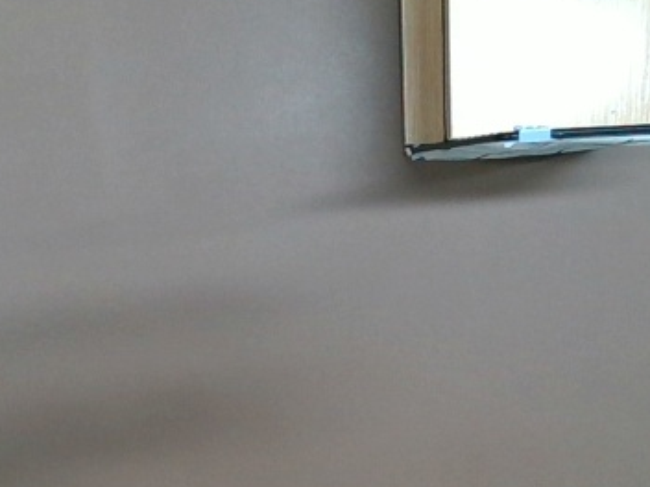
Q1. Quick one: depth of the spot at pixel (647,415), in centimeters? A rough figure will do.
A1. 64 centimeters

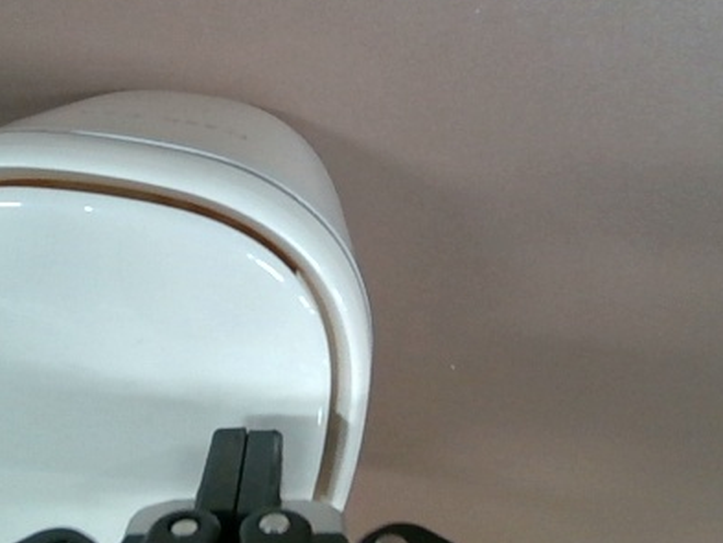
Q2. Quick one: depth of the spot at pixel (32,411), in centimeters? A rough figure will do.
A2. 16 centimeters

